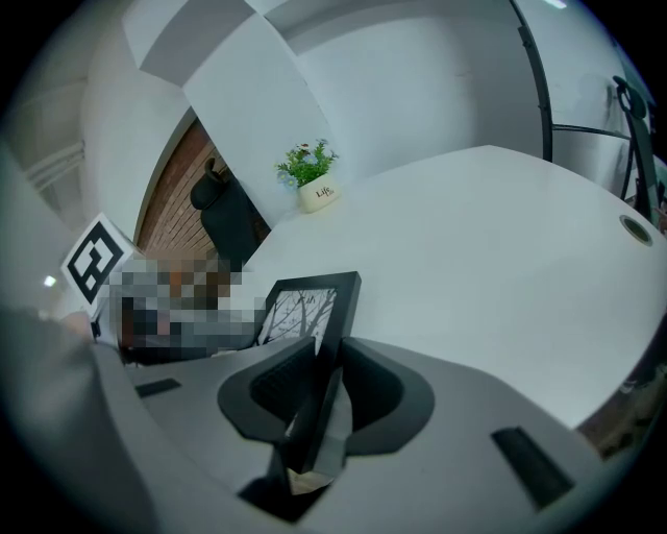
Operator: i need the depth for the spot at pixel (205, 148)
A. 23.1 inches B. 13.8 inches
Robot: A.
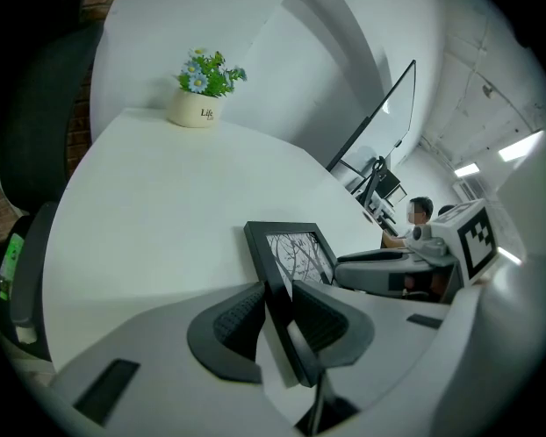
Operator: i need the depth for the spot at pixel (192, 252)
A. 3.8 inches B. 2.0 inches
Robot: A.
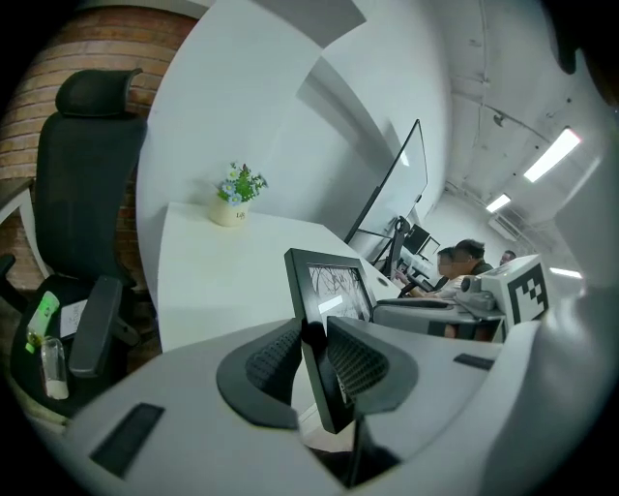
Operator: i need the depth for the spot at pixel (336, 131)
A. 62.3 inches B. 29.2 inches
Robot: B.
